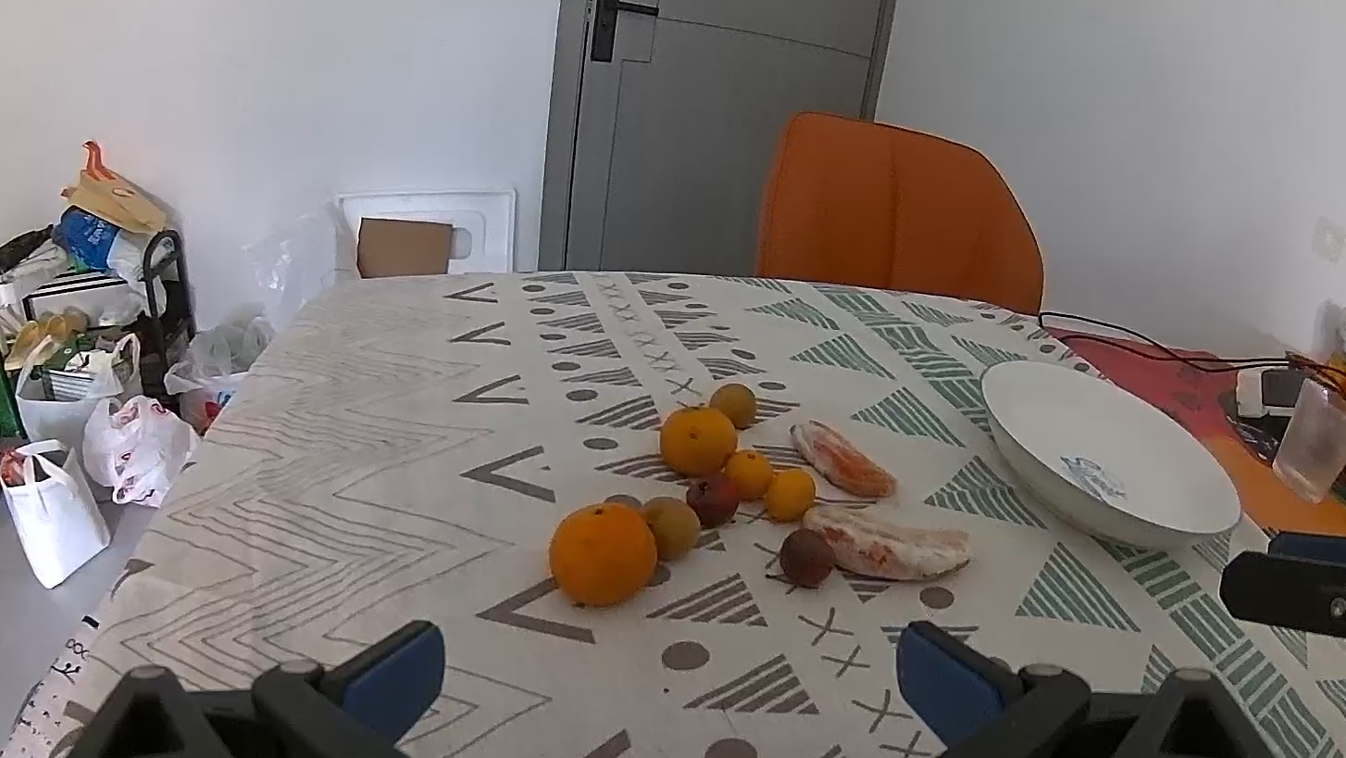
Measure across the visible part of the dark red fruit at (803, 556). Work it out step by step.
Actual size ~ 2.5 cm
Edge pixels: (785, 538), (825, 578)
Size in the image = sqrt((825 - 785)**2 + (578 - 538)**2) = 57 px
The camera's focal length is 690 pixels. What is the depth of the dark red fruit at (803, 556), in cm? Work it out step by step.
Distance = focal length * actual size / size in the image = 690 * 2.5 / 57 = 30.3 cm
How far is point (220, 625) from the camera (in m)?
0.223
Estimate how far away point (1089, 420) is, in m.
0.450
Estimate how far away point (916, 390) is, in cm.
47.8
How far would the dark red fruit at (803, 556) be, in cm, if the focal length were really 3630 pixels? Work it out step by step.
Distance = focal length * actual size / size in the image = 3630 * 2.5 / 57 = 159.2 cm
